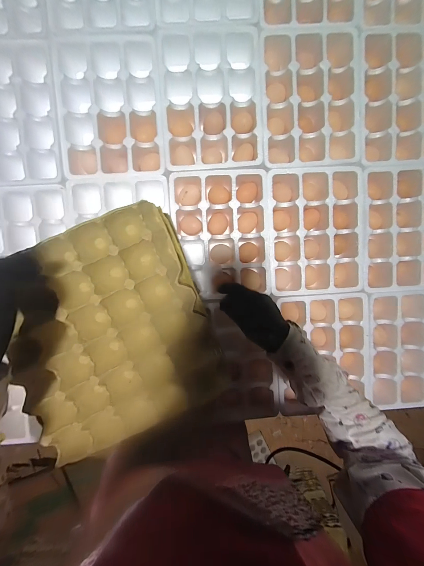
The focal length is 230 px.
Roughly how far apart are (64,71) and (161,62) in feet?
0.572

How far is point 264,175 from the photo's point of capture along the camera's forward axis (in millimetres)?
429

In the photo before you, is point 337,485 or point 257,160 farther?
point 257,160

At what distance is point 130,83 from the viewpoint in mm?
414

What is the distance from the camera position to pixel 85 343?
12.09 inches

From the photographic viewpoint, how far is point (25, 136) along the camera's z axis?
0.407 metres

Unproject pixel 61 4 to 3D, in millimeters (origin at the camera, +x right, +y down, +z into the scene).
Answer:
(-266, -491, 398)

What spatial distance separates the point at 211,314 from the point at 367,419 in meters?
0.276

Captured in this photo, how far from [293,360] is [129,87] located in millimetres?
543

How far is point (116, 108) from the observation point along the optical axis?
16.55 inches

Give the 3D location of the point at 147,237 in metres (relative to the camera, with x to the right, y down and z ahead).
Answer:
(-0.085, -0.060, 0.295)

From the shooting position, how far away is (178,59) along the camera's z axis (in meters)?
0.452

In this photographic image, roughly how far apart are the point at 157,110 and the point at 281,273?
1.292ft

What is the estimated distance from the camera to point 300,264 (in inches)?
17.41

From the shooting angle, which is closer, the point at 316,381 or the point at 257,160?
the point at 316,381

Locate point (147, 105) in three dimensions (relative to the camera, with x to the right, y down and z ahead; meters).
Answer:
(-0.121, -0.335, 0.426)

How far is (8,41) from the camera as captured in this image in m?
0.398

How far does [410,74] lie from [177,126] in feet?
1.539

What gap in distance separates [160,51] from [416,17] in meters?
0.493

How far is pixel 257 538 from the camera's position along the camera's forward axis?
0.188m
